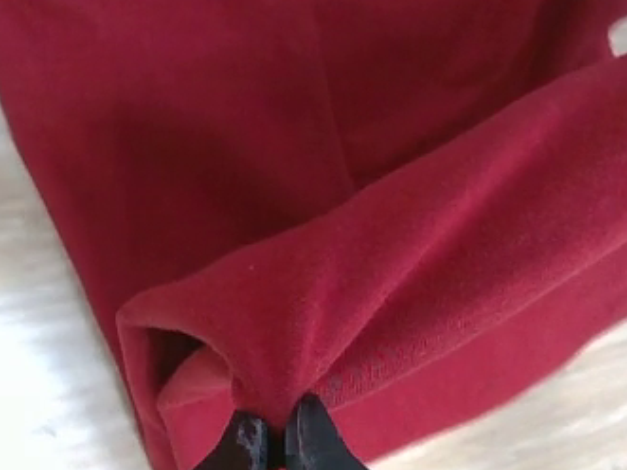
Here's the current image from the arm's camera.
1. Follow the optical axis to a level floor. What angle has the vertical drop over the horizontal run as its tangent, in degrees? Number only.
59
